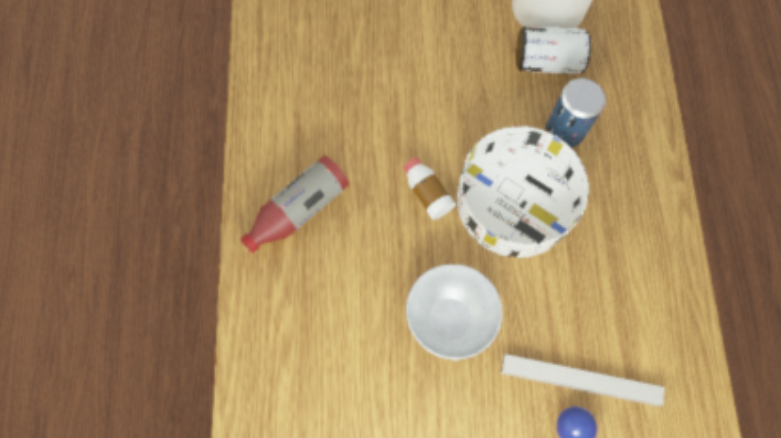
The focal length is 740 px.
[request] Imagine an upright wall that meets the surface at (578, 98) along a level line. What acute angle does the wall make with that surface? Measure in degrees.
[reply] 89°
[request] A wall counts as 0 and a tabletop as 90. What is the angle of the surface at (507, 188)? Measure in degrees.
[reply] 90°
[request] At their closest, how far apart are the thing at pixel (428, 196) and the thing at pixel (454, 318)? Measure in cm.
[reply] 9.0 cm
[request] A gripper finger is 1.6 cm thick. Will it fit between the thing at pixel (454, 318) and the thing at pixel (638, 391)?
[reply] yes
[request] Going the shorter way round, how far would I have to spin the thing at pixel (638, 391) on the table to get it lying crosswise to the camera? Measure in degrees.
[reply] 11°
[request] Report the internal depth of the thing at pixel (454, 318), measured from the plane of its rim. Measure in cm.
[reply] 5.9 cm
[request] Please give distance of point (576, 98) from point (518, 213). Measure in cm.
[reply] 19.9 cm
